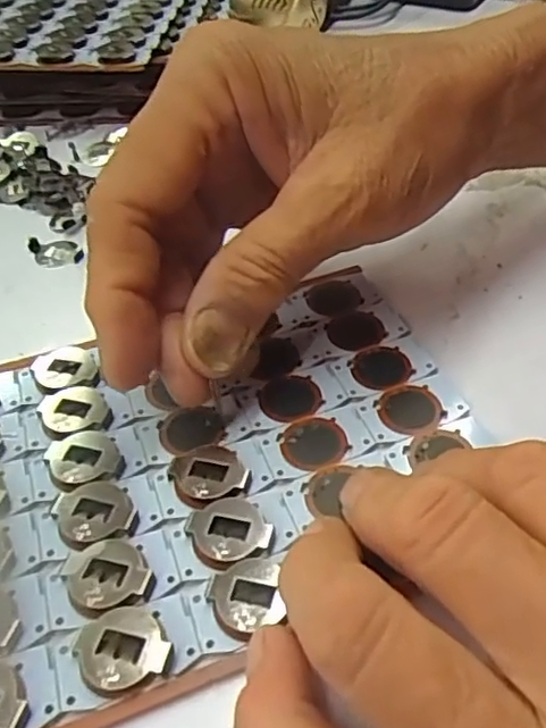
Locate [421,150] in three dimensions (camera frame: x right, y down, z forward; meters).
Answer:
(0.039, -0.056, 0.179)

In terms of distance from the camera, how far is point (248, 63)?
171 mm

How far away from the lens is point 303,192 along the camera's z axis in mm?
178

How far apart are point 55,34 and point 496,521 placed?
1.076 ft

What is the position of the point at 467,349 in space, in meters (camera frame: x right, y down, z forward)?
(0.062, -0.005, 0.223)

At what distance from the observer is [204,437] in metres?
0.203

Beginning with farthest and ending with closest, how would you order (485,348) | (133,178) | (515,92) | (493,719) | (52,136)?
(52,136) → (485,348) → (515,92) → (133,178) → (493,719)

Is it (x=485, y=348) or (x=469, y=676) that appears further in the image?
(x=485, y=348)

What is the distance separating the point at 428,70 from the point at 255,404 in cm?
10.6

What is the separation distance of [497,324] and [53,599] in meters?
0.155

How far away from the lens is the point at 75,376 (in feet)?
0.710

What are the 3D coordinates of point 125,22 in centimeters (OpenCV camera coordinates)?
(-7.5, -17.3, 34.4)

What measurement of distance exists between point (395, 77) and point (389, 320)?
81mm

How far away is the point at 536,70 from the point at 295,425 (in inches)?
5.01

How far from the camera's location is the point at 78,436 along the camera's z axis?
0.200 metres

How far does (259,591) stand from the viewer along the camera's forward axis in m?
0.166

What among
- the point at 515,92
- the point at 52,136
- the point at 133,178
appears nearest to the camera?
the point at 133,178

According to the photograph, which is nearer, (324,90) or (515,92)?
(324,90)

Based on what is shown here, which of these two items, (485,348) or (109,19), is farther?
(109,19)

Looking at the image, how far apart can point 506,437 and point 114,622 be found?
0.370 feet

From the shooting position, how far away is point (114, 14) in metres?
0.358

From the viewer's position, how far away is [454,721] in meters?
0.108

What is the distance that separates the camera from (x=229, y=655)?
16.0 cm
